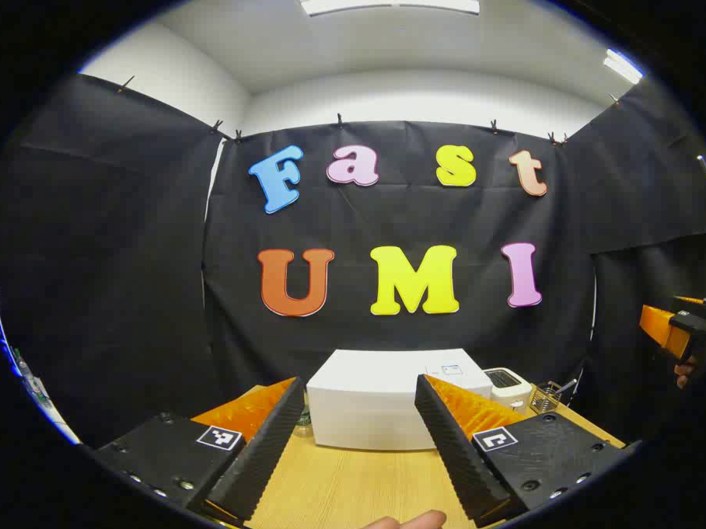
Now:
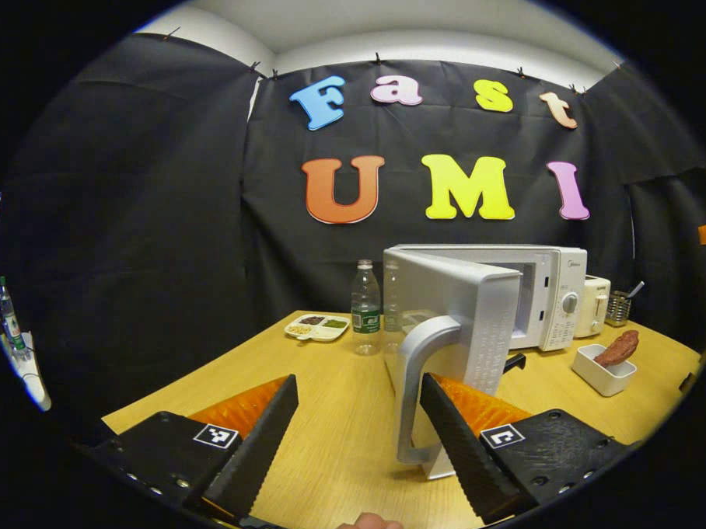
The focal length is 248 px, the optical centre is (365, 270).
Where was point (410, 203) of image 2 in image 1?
[358, 298]
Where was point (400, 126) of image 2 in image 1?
[352, 212]
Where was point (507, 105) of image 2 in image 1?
[469, 176]
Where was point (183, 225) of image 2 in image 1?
[154, 311]
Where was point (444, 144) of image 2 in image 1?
[394, 232]
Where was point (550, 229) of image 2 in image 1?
[495, 318]
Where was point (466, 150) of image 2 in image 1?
[417, 238]
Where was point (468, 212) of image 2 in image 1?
[412, 308]
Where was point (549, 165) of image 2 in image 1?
[504, 249]
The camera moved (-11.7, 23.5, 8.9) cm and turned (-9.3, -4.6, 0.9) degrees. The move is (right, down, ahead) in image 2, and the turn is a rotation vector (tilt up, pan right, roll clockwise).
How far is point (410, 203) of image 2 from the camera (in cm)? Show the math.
Same point in image 1: (358, 298)
Lens distortion: too large to triangulate
Estimated depth ≈ 84.8 cm
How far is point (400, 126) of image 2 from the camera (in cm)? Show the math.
Same point in image 1: (352, 212)
Lens distortion: too large to triangulate
Estimated depth ≈ 82.5 cm
